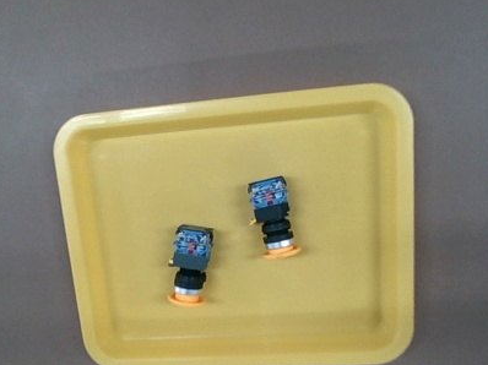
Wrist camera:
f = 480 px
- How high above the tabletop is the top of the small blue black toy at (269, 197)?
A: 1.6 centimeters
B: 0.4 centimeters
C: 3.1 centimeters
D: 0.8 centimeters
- C
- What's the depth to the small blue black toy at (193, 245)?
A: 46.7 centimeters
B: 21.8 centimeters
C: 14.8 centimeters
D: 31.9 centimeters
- A
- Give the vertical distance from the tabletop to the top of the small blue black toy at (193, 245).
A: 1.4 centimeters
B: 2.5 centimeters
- B
